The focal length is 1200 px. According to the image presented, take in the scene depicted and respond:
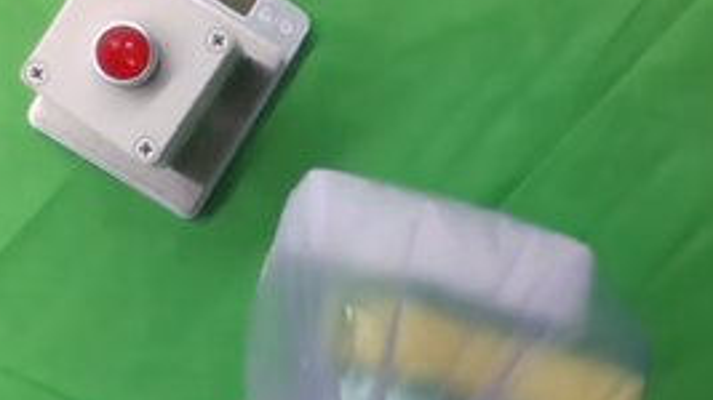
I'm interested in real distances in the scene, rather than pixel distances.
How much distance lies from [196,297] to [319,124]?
11.5cm

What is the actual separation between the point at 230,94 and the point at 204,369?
14.9 cm

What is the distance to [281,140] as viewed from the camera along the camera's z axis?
25.54 inches

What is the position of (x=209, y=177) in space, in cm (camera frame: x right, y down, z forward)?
(-7.8, -1.2, 63.9)

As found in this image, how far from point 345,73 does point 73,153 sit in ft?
0.500

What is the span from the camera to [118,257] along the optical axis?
2.127ft

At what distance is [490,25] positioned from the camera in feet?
2.129

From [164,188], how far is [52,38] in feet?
0.385

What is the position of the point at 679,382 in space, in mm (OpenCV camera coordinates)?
(173, 98, 650)

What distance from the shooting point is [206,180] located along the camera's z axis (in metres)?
0.639

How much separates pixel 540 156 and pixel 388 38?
4.02 inches

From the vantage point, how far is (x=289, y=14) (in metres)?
0.640

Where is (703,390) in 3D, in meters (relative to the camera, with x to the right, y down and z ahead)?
(0.186, 0.103, 0.650)

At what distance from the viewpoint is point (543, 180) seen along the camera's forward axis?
2.132 ft

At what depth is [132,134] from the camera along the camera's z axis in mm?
549

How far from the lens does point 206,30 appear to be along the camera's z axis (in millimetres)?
549

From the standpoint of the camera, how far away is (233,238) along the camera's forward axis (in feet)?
2.128

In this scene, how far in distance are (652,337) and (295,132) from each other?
221 millimetres
